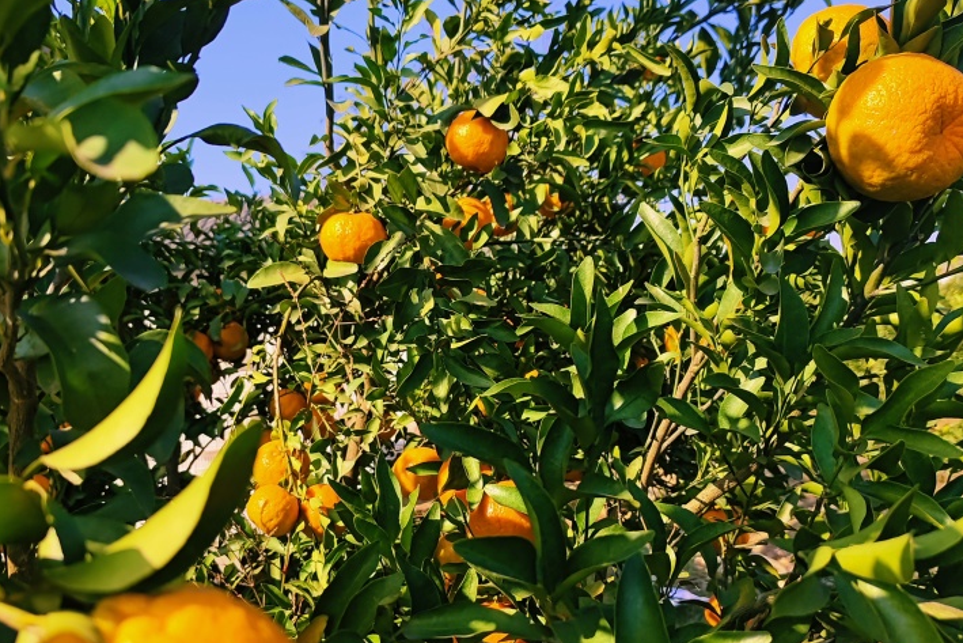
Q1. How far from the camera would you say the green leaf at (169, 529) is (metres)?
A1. 0.25 m

